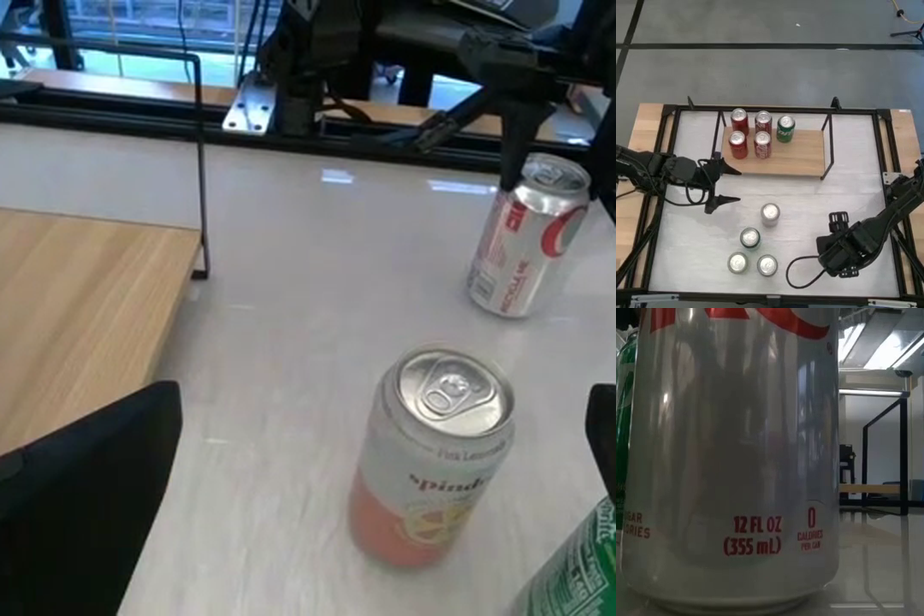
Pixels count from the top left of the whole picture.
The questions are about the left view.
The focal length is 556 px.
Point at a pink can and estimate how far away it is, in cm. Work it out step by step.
Pixel: (434, 454)
Endpoints: (364, 443), (492, 475)
Apparent size = √((492 - 364)² + (475 - 443)²) = 132 px
Real size ≈ 5.9 cm
Distance from the camera = focal length · real size / apparent size = 556 · 5.9 / 132 = 24.9 cm
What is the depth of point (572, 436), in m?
0.38
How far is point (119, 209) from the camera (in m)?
0.53
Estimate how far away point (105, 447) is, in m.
0.08
